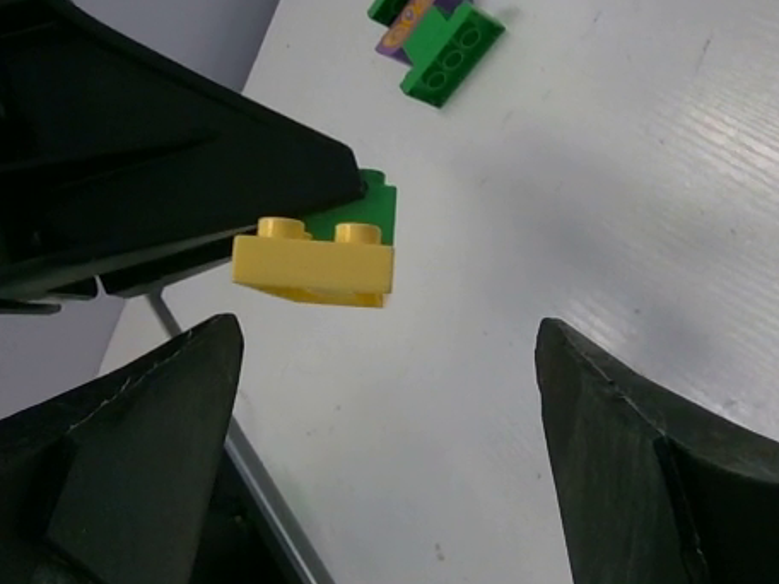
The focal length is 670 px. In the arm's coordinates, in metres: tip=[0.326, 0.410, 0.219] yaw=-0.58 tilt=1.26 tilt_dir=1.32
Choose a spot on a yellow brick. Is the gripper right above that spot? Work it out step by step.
Yellow brick: pixel (316, 263)
Spot straight below the gripper: (726, 374)
Gap right in the image ≈ 0.005 m (as if seen from straight overhead; perspective puts the point's pixel left of the landing spot)
Gap up in the image ≈ 0.010 m
Image right, in the arm's axes = (cos(yaw), sin(yaw)) = (cos(-0.58), sin(-0.58)) = (0.836, -0.548)
Image up, in the arm's axes = (-sin(yaw), cos(yaw)) = (0.548, 0.836)
Move = gap right * image right + gap up * image up = 0.005 * (0.836, -0.548) + 0.010 * (0.548, 0.836) = (0.010, 0.006) m
New position = tip + move = (0.326, 0.410) + (0.010, 0.006) = (0.336, 0.416) m
Distance to move = sqrt(0.010^2 + 0.006^2) = 0.012 m
Lined up (within 0.02 m)? 0.012 < 0.02, so yes
